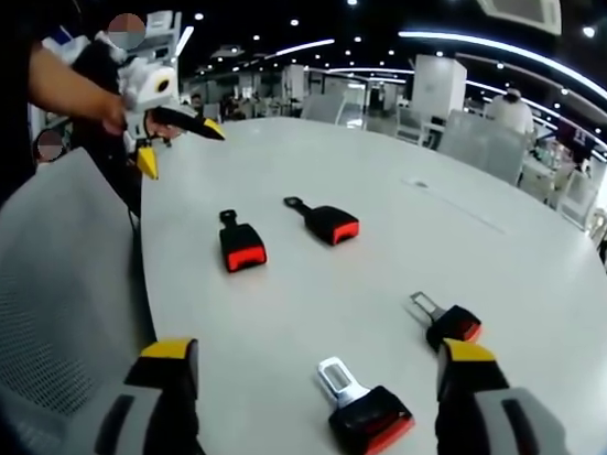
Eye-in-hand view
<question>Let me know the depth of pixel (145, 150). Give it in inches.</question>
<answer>It's roughly 9.7 inches from the lens.</answer>
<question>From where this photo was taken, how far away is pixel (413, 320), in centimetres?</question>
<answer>Roughly 20.8 centimetres.</answer>
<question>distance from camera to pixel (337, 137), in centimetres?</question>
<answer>Roughly 101.4 centimetres from the viewpoint.</answer>
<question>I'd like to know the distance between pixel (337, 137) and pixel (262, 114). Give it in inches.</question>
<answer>They're about 201.6 inches apart.</answer>
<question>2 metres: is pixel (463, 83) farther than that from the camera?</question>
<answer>yes</answer>
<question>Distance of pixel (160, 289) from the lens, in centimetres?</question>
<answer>Somewhere near 23.2 centimetres.</answer>
